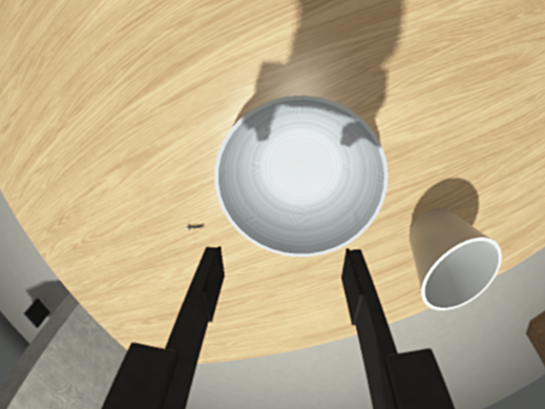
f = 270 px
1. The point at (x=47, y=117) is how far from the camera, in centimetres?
24.9
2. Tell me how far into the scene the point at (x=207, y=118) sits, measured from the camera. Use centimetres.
23.8
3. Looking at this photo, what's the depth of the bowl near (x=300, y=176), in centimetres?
25.1
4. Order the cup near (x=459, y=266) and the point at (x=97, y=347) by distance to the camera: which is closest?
cup near (x=459, y=266)
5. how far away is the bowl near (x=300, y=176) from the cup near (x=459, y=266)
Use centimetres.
19.9
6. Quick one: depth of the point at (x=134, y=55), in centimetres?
21.3
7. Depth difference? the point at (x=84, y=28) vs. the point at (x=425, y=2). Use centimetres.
3.2
